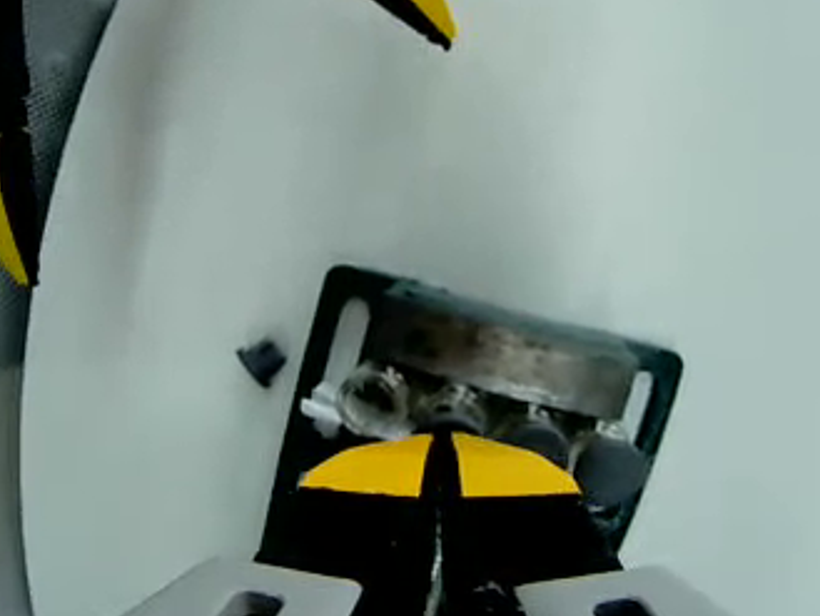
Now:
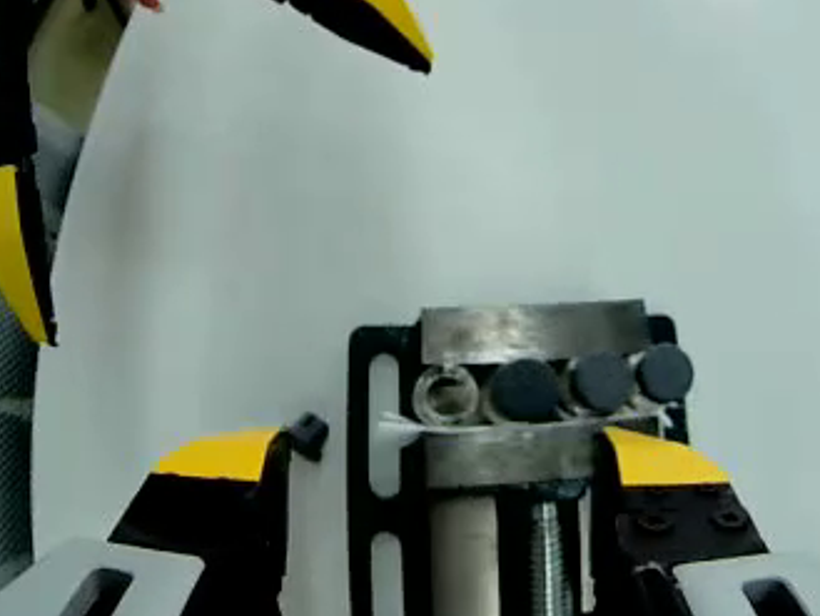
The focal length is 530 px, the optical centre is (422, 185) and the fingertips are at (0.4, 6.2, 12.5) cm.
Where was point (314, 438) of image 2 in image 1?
[267, 368]
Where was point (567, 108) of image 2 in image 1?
[655, 76]
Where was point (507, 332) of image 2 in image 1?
[466, 351]
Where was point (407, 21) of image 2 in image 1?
out of view
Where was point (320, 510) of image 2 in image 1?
[259, 432]
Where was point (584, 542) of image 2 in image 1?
[438, 561]
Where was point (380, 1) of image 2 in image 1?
out of view
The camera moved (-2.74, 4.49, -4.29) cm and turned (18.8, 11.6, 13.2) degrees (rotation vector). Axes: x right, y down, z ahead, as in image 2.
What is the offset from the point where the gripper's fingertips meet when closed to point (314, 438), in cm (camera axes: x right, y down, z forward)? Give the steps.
In image 1: (267, 368)
Lens distortion: large, but it mostly cancels out here
Corrected for the turn = (267, 368) rotated by (-18.8, -11.6, -13.2) degrees = (178, 685)
Shift in y = 685 − 438 = 247 px
Pixels from centre = 685 − 185 = 500 px
Depth = (focal length × move down − pixels from centre × move ahead) ÷ shift = (530 × 4.49 − 500 × (-4.29)) ÷ 247 = (2379.7 − (-2145)) ÷ 247 = 4524.7 ÷ 247 = 18.3 cm
Right of the camera ≈ -4.1 cm
Down from the camera ≈ 9.7 cm
From the fingertips = (right, down, depth) − fingertips = (-4.1, 9.7, 18.3) − (0.4, 6.2, 12.5) = (-4.5, 3.5, 5.8) cm
Would closing now pinch that exact spot? no
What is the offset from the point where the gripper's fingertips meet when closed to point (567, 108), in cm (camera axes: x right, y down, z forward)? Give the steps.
In image 1: (655, 76)
Lens distortion: too large to triangulate
Depth by eye ≈ 26.8 cm
Right of the camera ≈ 7.6 cm
Down from the camera ≈ -4.0 cm
From the fingertips = (right, down, depth) − fingertips = (7.6, -4.0, 26.8) − (0.4, 6.2, 12.5) = (7.2, -10.2, 14.3) cm
Would closing now pinch that exact spot? no
